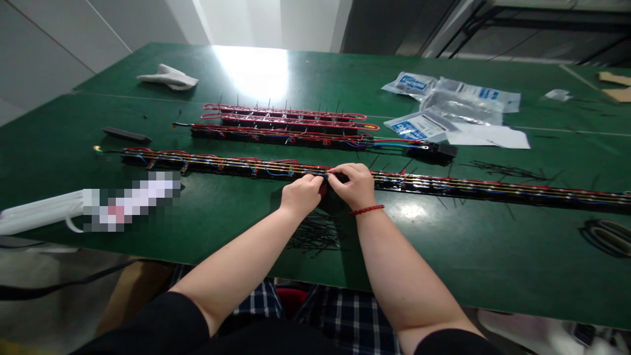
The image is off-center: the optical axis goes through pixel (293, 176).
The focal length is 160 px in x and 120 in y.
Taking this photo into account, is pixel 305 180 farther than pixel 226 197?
No

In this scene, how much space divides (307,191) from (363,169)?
0.405 ft

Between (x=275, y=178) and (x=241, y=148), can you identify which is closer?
(x=275, y=178)

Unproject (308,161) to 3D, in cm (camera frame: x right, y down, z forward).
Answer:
(4.1, -5.4, 42.0)

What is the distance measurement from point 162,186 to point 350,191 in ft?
1.47

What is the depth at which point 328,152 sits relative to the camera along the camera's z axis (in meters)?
0.44

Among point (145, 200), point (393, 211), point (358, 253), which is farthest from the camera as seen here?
point (145, 200)

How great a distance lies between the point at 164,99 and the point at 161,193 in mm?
512

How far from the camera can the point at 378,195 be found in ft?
1.21

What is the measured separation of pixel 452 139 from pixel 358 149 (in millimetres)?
291

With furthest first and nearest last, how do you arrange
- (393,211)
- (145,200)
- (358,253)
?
(145,200) > (393,211) > (358,253)

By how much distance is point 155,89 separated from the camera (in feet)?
2.08

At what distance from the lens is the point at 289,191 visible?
0.31 m

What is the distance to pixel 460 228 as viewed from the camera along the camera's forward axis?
1.068 ft

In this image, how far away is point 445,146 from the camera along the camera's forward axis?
0.40 metres

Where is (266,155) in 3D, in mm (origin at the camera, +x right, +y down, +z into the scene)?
(-74, -78, 441)

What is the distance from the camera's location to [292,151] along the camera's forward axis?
448 millimetres

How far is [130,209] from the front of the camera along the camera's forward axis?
37.8 centimetres

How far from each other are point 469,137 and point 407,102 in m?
0.26

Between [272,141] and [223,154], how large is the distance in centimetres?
14.5

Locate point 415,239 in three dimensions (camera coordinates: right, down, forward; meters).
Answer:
(0.244, 0.167, 0.314)

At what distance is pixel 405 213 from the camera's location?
343 millimetres
